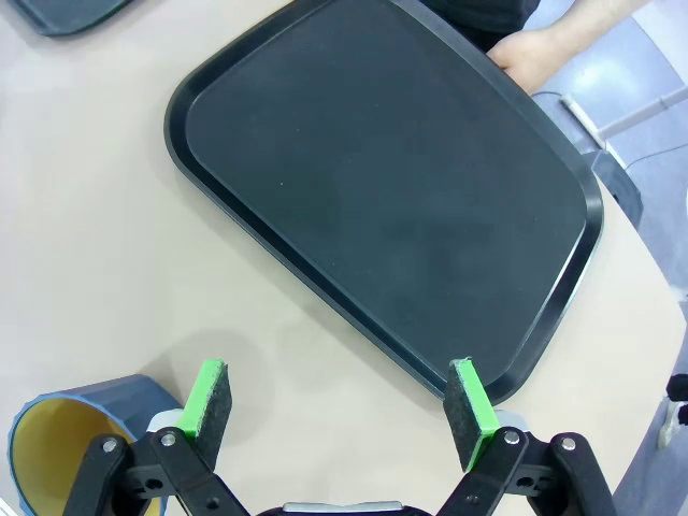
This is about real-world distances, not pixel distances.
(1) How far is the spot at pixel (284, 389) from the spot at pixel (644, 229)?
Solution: That's roughly 1980 millimeters.
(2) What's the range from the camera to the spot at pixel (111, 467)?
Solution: Roughly 74 millimeters from the viewpoint.
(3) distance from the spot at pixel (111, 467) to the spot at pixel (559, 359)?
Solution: That's roughly 342 millimeters.
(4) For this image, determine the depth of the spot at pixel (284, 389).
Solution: It's roughly 251 millimeters from the lens.
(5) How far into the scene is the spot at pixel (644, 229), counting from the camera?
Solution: Somewhere near 1503 millimeters.
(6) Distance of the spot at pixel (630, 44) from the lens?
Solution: Around 1704 millimeters.
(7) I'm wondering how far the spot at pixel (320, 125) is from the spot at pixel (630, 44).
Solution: Roughly 2689 millimeters.
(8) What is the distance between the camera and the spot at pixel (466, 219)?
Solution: Approximately 290 millimeters.
